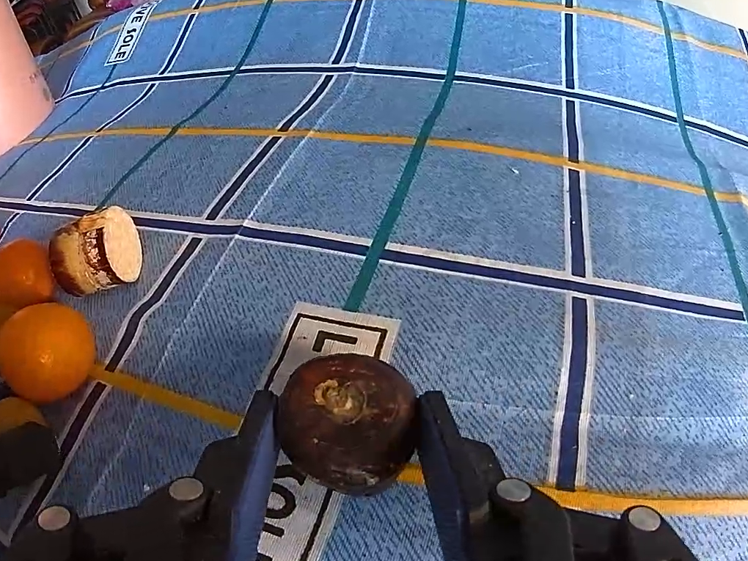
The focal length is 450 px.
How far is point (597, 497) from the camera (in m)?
0.100
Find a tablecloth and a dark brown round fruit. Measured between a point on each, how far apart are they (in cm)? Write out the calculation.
Tablecloth: at (486, 223), depth ~ 17.5 cm
Dark brown round fruit: at (347, 424), depth ~ 10.5 cm
Gap across the image ~ 8.2 cm
Depth gap = 17.5 - 10.5 = 7.0 cm
Total distance = sqrt(gap across the image**2 + depth gap**2) = sqrt(8.2**2 + 7.0**2) = 10.8 cm
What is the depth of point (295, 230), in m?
0.182
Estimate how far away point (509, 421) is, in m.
0.122
